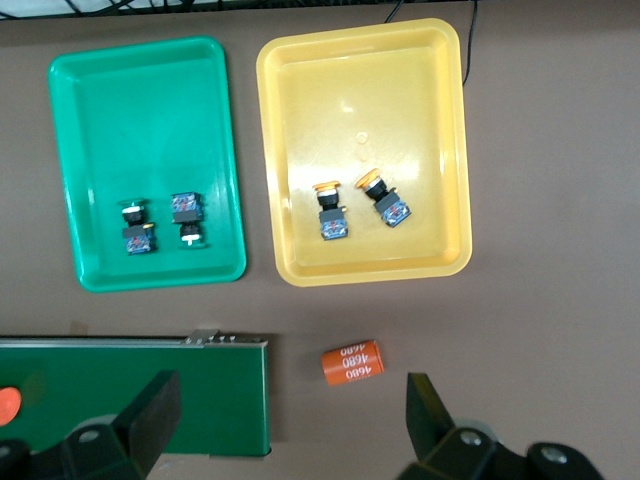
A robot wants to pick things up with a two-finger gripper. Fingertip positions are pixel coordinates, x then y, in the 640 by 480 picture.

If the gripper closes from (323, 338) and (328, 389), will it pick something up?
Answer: Yes

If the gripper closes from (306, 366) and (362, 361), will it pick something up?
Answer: No

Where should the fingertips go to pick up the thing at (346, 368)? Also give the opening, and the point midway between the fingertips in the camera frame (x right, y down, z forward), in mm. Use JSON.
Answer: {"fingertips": [[350, 332], [363, 382]], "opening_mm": 78, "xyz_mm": [50, 166, 553]}

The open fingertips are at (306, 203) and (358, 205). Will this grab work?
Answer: Yes

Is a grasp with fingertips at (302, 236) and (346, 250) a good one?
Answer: No

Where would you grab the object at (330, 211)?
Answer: [[312, 213], [353, 207]]

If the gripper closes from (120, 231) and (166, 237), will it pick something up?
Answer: Yes

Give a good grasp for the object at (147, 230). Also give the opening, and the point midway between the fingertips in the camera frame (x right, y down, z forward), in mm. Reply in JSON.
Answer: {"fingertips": [[124, 226], [161, 226]], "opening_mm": 57, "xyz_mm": [-261, -23, 559]}

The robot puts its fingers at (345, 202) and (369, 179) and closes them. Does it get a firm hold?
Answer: No

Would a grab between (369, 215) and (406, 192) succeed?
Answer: Yes

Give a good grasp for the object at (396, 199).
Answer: [[367, 210], [400, 185]]

